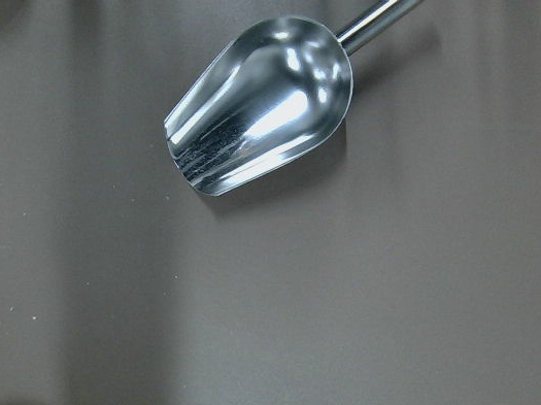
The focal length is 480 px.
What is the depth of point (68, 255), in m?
0.379
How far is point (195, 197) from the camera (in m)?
0.376
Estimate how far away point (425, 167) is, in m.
0.371
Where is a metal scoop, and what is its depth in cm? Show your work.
Position in the image: (264, 103)
Edges: (244, 31), (338, 125)
Apparent size = √((338 - 244)² + (125 - 31)²) = 133 px
Physical size ≈ 9.4 cm
Distance from the camera = focal length · physical size / apparent size = 480 · 9.4 / 133 = 33.9 cm
